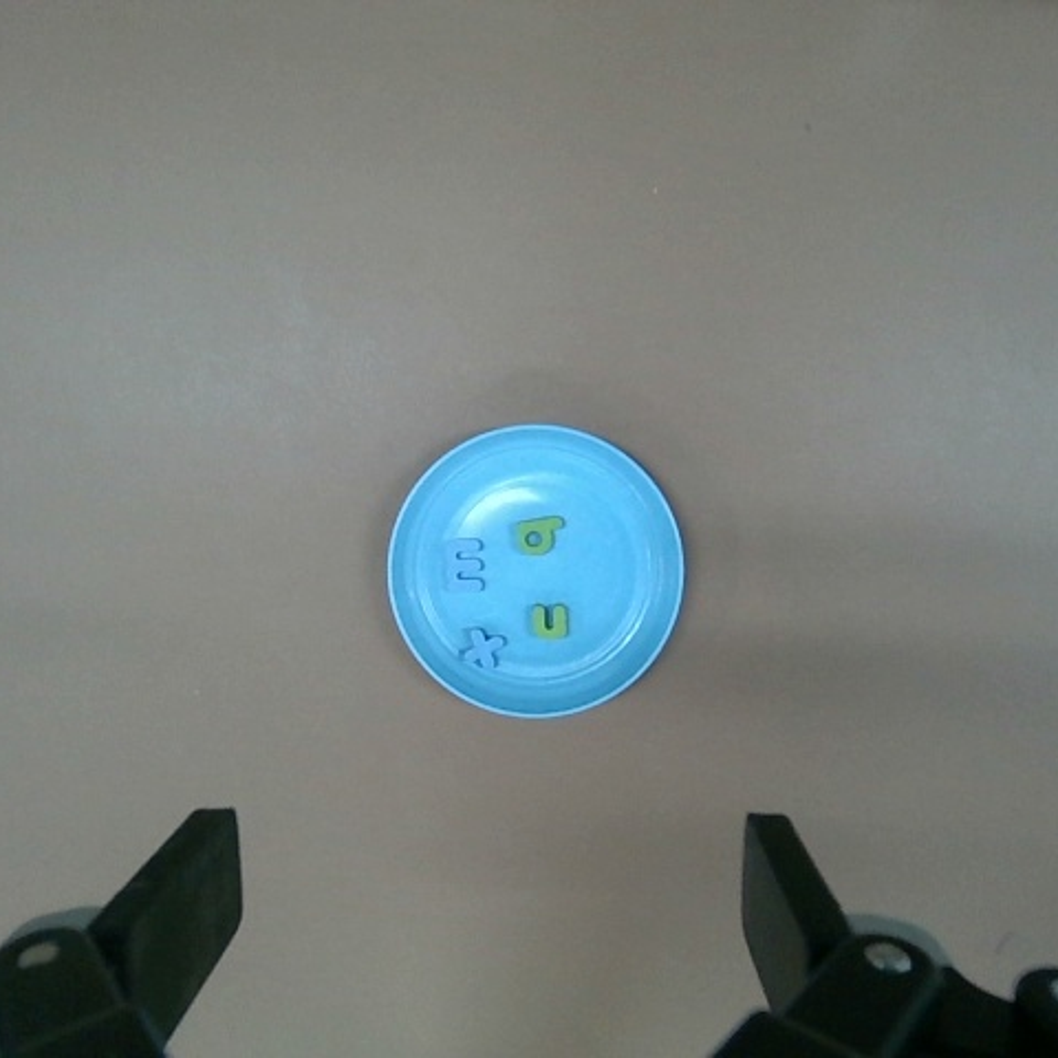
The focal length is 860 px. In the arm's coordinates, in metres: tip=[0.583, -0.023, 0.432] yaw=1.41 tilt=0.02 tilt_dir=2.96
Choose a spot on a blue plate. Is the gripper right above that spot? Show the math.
Blue plate: at (534, 571)
Going straight down, the gripper lands at: (531, 583)
Offset right in the picture: about 0.003 m
Offset up in the picture: about 0.008 m
Picture right, in the arm's axes = (cos(yaw), sin(yaw)) = (cos(1.41), sin(1.41)) = (0.160, 0.987)
Picture up, in the arm's axes = (-sin(yaw), cos(yaw)) = (-0.987, 0.160)
Move = offset right * picture right + offset up * picture up = 0.003 * (0.160, 0.987) + 0.008 * (-0.987, 0.160) = (-0.007, 0.004) m
Target = tip + move = (0.583, -0.023) + (-0.007, 0.004) = (0.576, -0.019) m
Length of the move = sqrt((-0.007)^2 + 0.004^2) = 0.008 m
Lined up (within 0.02 m)? 0.008 < 0.02, so yes
